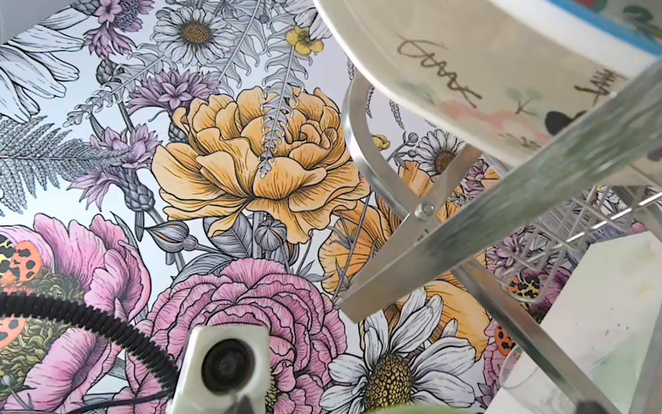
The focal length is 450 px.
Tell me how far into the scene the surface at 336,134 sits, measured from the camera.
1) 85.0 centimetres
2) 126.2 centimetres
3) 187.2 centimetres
1

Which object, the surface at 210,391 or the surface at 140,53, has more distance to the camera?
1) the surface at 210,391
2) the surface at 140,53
2

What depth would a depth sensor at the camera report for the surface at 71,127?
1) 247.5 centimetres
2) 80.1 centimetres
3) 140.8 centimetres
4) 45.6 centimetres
2

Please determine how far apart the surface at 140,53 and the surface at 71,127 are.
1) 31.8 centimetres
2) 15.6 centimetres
2

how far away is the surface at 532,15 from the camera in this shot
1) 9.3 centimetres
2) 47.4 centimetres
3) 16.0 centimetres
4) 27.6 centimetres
1

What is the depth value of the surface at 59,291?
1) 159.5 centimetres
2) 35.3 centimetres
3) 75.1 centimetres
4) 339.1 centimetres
3

